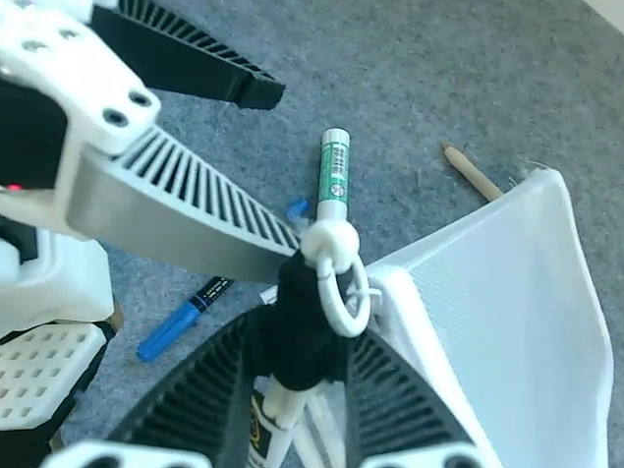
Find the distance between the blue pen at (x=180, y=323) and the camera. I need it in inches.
That's 10.0 in.

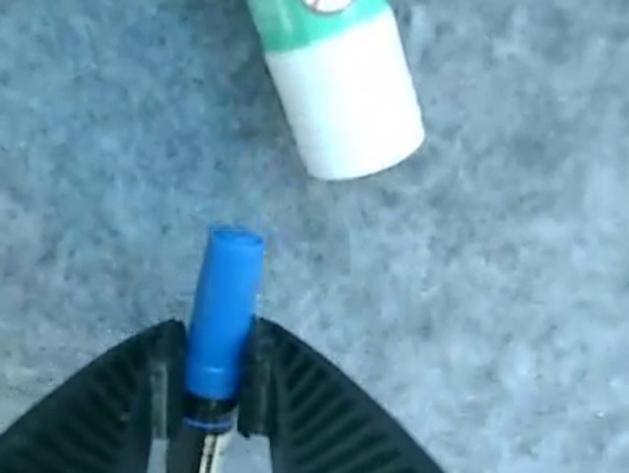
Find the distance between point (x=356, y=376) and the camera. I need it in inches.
That's 5.9 in.

